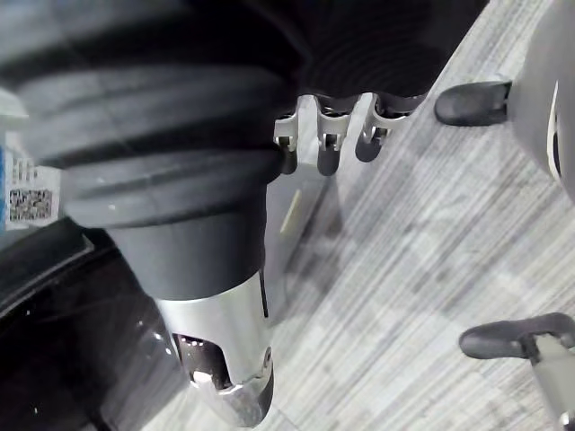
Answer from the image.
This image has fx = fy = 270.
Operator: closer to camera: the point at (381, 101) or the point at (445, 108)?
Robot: point at (381, 101)
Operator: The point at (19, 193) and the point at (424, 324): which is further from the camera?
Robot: point at (424, 324)
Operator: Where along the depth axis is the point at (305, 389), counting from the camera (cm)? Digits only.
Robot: 76.9
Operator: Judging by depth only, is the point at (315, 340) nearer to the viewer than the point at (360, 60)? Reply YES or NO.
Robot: NO.
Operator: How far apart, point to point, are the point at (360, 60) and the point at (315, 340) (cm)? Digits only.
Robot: 75.2
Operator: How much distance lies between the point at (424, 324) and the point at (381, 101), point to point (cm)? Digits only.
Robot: 60.7
